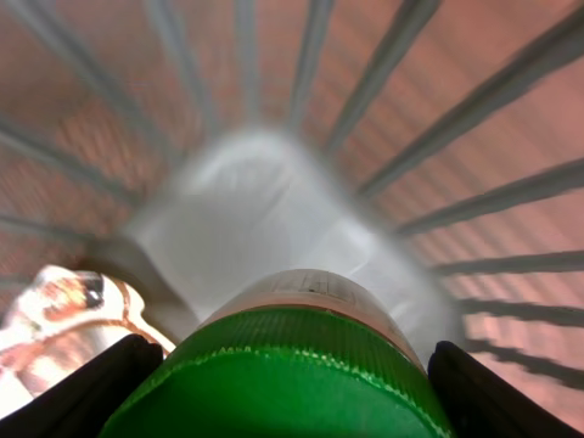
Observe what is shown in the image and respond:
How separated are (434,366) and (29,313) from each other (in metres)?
0.23

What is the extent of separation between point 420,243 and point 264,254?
0.10 metres

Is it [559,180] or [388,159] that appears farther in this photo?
[388,159]

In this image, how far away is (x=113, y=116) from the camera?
0.18 m

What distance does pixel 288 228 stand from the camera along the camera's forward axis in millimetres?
260

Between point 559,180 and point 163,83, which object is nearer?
point 559,180

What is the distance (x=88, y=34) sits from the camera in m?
0.13

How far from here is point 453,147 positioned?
15.7cm

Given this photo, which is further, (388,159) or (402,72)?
(388,159)

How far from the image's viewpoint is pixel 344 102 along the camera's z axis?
0.617 feet

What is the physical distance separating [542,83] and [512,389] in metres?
0.08

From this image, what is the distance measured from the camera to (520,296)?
0.660 ft

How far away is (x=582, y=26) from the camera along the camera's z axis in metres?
0.09

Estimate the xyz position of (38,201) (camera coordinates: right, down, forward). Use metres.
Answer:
(-0.121, -0.008, 0.186)

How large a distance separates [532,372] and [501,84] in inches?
6.49

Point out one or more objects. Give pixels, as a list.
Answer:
- green-capped bottle [292, 396]

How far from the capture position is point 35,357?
0.721ft

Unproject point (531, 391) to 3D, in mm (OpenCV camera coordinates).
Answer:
(127, 91, 207)
